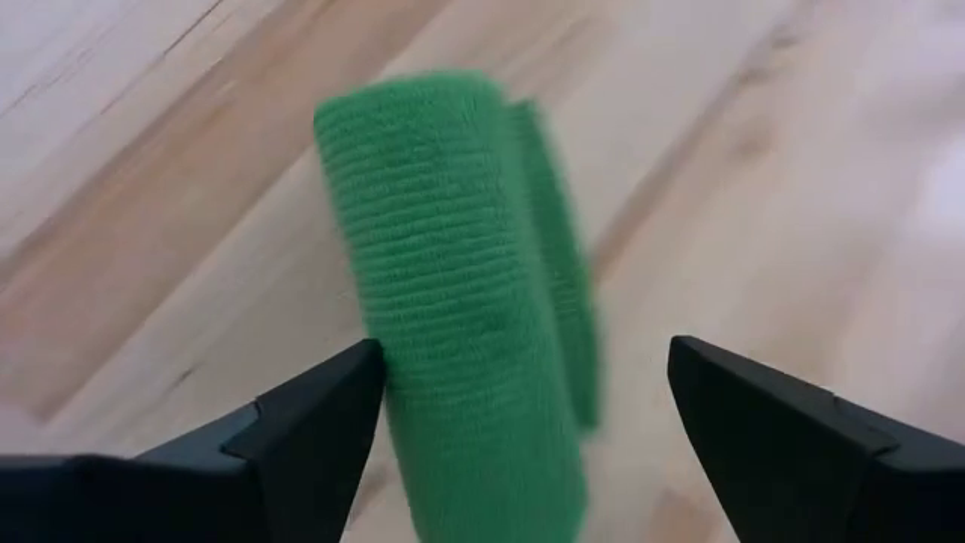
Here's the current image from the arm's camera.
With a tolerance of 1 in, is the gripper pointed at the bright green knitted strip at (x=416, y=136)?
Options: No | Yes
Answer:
No
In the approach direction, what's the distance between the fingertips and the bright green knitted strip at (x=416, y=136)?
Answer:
0.8 cm
